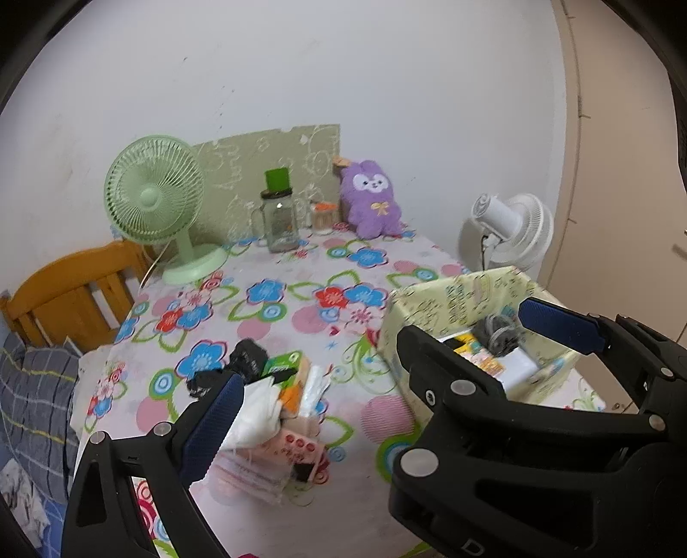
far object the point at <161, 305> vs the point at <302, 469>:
the point at <161, 305>
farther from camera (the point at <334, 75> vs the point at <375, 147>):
the point at <375, 147>
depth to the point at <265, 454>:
21 cm
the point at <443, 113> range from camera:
62 cm
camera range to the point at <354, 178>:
61 cm
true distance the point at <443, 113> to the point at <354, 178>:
38 cm
